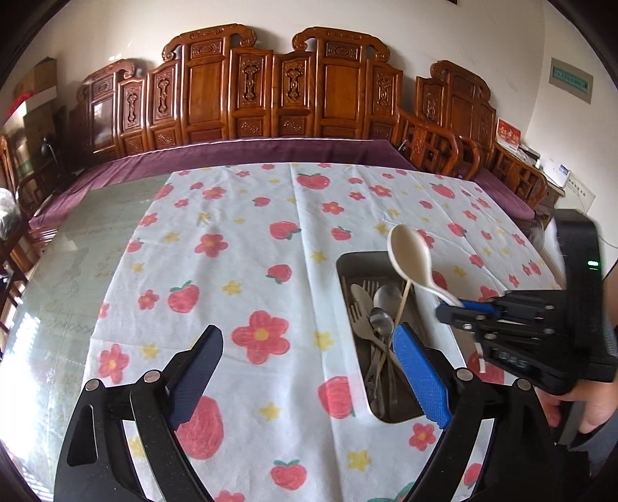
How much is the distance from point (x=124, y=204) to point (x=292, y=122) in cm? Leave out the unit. 92.7
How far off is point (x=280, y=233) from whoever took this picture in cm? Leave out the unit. 40.0
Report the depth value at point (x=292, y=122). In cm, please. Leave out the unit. 106.9
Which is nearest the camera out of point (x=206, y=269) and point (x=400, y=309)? point (x=400, y=309)
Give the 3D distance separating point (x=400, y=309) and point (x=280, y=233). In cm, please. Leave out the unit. 22.9
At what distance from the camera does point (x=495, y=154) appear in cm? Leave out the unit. 114.7
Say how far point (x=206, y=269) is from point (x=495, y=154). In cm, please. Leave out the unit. 184.3
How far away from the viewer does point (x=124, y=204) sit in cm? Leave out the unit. 45.1
